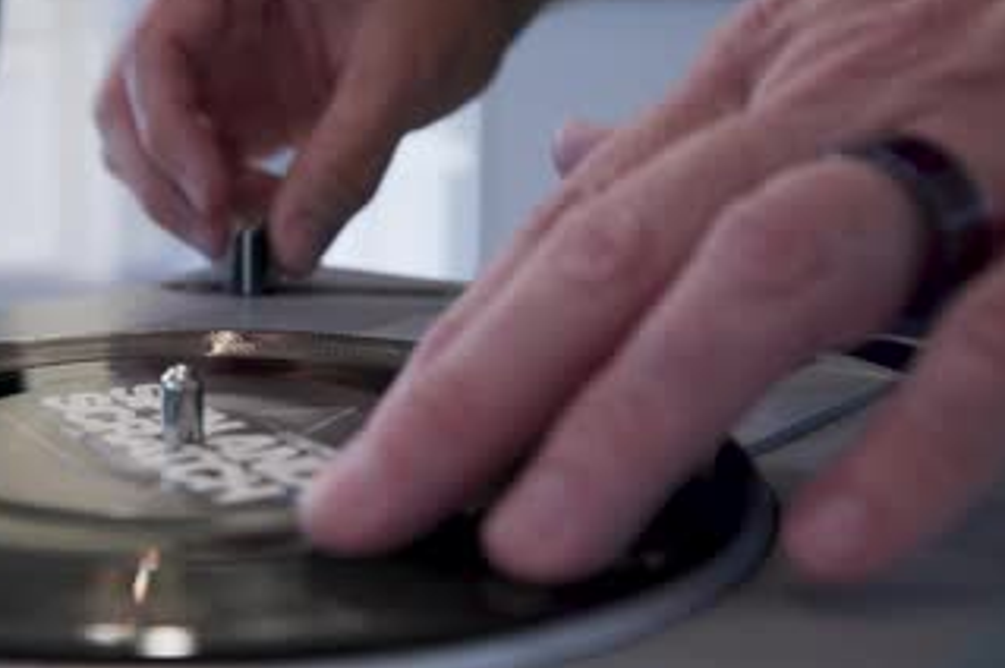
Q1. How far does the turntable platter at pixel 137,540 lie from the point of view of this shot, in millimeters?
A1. I'd say 362 millimeters.

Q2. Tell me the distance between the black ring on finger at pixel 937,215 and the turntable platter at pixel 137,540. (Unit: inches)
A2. 5.1 inches

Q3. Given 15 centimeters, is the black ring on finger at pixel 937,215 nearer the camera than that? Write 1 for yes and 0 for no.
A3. 0

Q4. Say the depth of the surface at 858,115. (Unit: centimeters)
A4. 38.5 centimeters or so.

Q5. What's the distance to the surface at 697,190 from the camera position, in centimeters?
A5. Around 38.3 centimeters.

